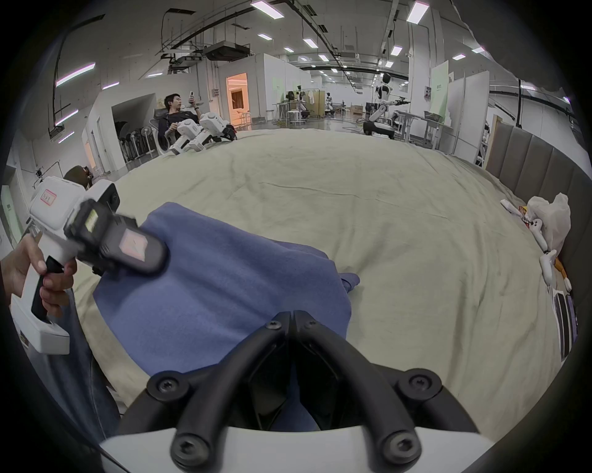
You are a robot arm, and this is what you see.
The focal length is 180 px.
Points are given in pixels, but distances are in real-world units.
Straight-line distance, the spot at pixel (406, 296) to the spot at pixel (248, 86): 777.4 cm.
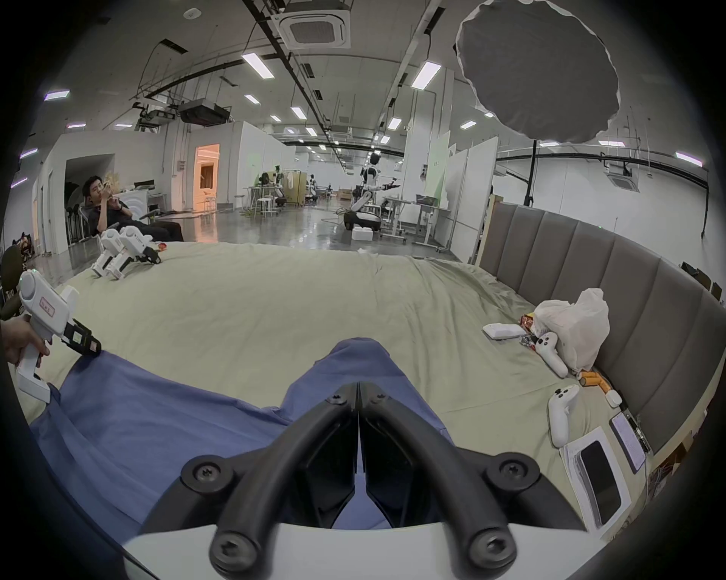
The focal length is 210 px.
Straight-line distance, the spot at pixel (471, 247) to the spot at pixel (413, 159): 376.6 cm.
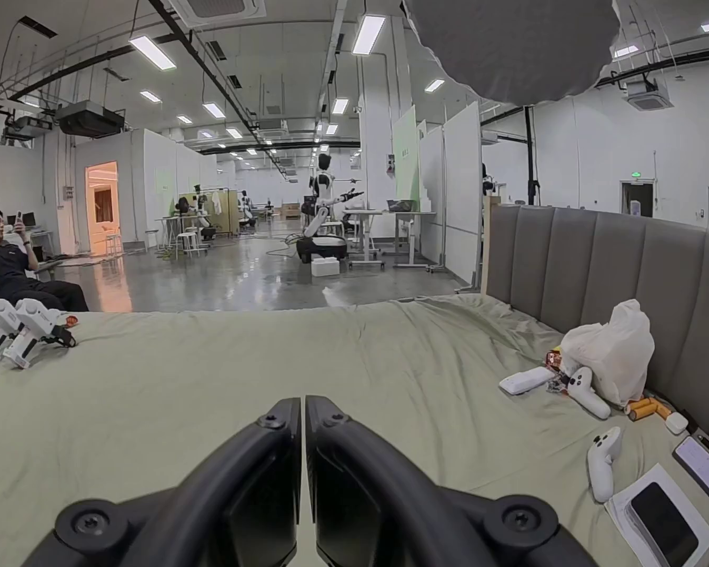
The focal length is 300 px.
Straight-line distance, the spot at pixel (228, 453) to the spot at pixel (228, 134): 812.2 cm.
